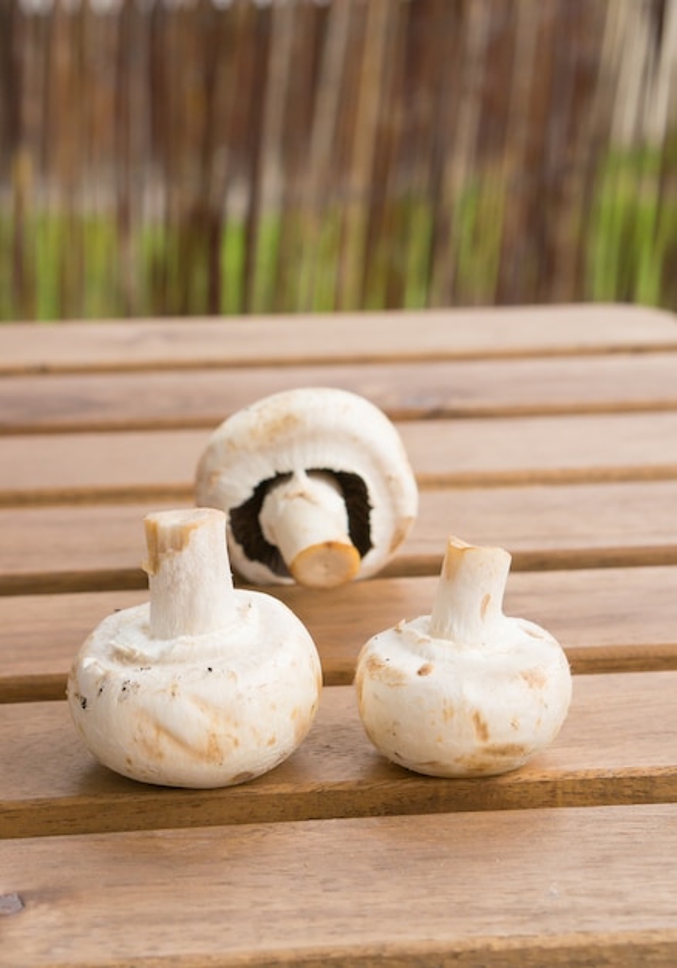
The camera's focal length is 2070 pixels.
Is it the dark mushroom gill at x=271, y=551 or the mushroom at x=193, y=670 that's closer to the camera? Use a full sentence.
Of the two, the dark mushroom gill at x=271, y=551 and the mushroom at x=193, y=670, the one nearest the camera is the mushroom.
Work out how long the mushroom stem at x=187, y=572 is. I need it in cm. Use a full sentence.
End to end, the mushroom stem at x=187, y=572 spans about 2.5 cm.
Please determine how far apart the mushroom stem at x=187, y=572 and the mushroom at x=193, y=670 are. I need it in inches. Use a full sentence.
The mushroom stem at x=187, y=572 and the mushroom at x=193, y=670 are 0.8 in apart.
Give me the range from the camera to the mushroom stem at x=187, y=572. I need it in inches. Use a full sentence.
Along the camera's viewing axis, the mushroom stem at x=187, y=572 is 16.2 in out.
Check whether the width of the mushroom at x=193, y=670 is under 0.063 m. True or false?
true
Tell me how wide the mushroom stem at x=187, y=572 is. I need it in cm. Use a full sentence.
For the mushroom stem at x=187, y=572, the width is 1.6 cm.
